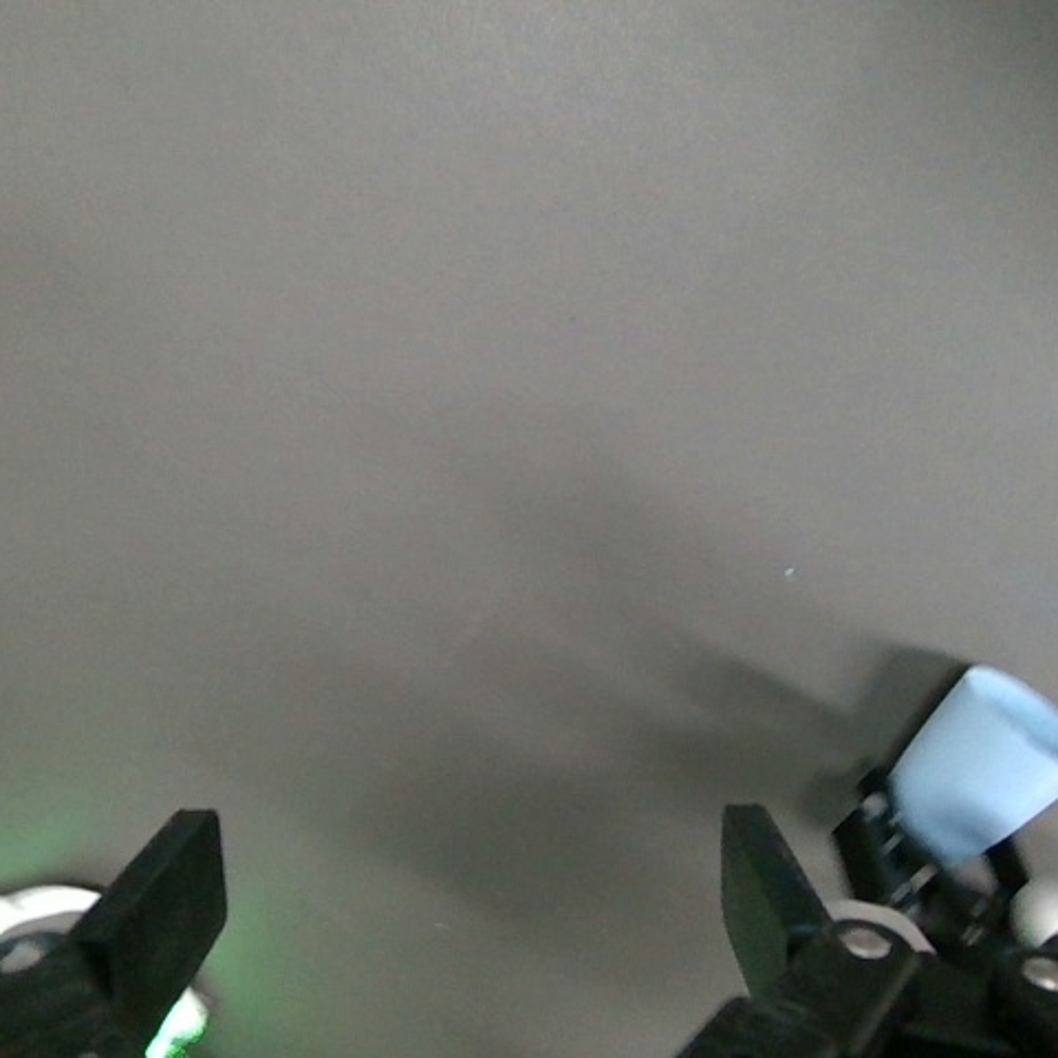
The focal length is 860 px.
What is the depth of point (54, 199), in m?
0.43
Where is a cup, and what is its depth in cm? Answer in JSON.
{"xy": [995, 754], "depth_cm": 43.8}
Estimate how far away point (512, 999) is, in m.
0.61
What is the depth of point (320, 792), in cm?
55.1
